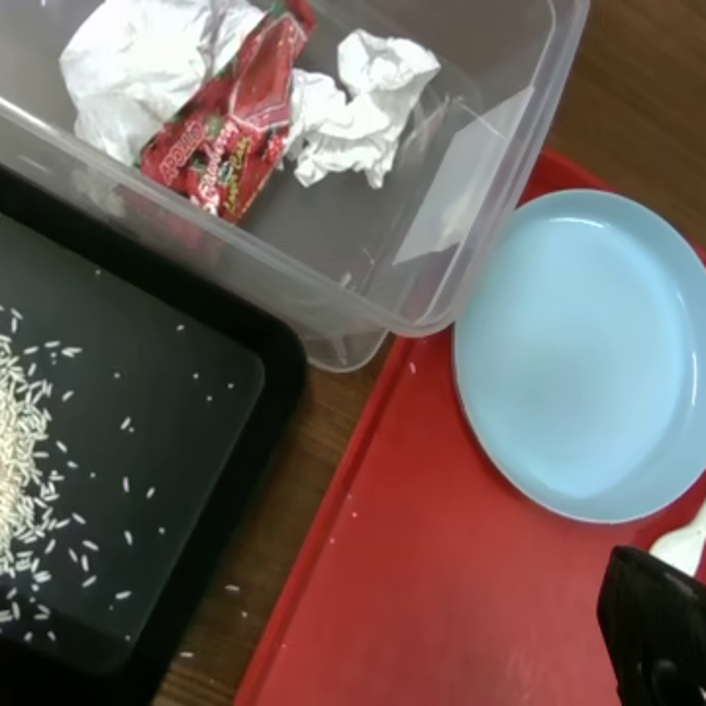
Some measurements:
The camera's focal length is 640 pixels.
Which way is the red wrapper near (238, 118), left or right of the gripper jaws?
Left
Need the left-right offset of the black tray near (159, 373) wrt the fingertips. Use centimetres.
Left: 6.5 centimetres
what is distance of the red wrapper near (238, 118) to the camera
Use centimetres.
30.2 centimetres
Measured only along the gripper's pointing direction, how far away from the fingertips is the black tray near (159, 373), in centimetres?
19.8 centimetres
